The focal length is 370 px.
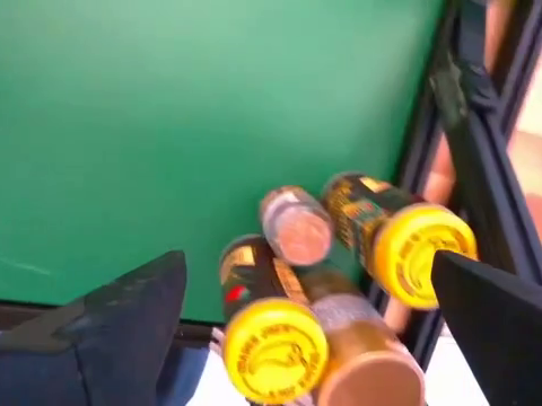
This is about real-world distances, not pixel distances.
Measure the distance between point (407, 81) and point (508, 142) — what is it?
89 mm

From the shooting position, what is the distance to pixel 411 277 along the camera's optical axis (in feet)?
0.590

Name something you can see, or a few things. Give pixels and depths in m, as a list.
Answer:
- rail (473, 147): 0.199 m
- brownish-topped loose jar (294, 226): 0.217 m

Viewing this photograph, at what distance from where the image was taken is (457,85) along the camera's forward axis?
0.714 feet

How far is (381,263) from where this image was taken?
0.603ft

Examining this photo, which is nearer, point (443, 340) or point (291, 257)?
point (291, 257)

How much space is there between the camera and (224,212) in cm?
27.1

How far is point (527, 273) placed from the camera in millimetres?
166

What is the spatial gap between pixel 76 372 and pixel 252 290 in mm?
147

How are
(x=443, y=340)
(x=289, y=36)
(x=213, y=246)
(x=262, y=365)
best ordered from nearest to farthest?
(x=262, y=365) → (x=289, y=36) → (x=213, y=246) → (x=443, y=340)

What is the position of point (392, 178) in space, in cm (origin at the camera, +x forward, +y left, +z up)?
(27.7, -9.3, 1.9)

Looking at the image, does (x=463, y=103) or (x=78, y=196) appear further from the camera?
(x=78, y=196)

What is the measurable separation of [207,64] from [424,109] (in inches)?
5.97

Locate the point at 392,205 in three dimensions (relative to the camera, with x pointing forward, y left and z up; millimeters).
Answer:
(197, -66, -1)

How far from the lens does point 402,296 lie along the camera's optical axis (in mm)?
184

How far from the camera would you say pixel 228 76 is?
0.806 feet

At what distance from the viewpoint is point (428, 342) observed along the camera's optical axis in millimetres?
307

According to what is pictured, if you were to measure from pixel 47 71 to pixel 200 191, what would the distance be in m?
0.120
